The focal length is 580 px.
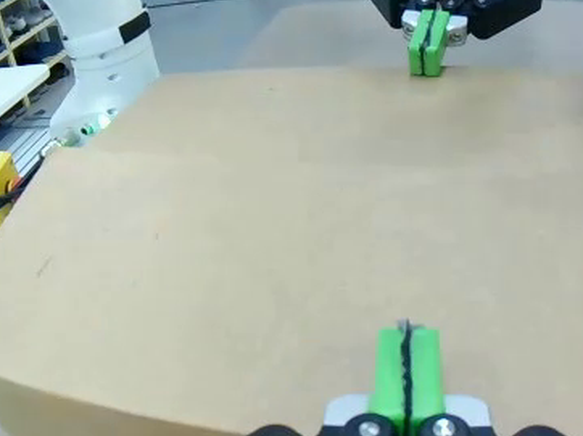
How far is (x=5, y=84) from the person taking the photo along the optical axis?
98.7cm

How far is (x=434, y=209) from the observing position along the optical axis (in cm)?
22.6

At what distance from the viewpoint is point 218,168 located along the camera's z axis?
274 mm

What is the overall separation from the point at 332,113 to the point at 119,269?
0.471 ft

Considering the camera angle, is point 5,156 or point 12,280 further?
point 5,156

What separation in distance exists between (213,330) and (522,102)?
20.4 centimetres

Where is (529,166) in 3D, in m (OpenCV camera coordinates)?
(0.105, -0.023, 0.239)

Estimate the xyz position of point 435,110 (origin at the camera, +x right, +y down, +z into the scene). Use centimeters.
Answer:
(7.5, -5.7, 29.2)

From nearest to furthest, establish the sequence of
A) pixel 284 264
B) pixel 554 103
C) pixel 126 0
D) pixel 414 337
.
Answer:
pixel 414 337 → pixel 284 264 → pixel 554 103 → pixel 126 0

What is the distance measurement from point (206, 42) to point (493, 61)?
9.077ft

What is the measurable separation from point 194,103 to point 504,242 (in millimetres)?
210

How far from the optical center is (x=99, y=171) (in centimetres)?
29.3

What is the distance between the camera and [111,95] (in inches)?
27.80

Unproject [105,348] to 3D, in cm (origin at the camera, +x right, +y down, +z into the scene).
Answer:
(-6.8, 4.7, 19.8)

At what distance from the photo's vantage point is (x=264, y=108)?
0.325m

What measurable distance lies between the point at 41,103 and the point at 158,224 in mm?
3097

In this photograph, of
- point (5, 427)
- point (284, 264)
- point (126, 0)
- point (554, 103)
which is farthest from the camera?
point (126, 0)

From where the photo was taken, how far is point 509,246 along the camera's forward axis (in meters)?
0.202

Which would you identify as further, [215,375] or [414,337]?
[215,375]

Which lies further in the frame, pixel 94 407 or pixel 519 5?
pixel 519 5

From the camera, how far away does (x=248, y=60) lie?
2.156 ft

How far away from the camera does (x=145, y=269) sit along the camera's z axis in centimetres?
22.5

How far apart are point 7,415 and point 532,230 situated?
23.4 centimetres
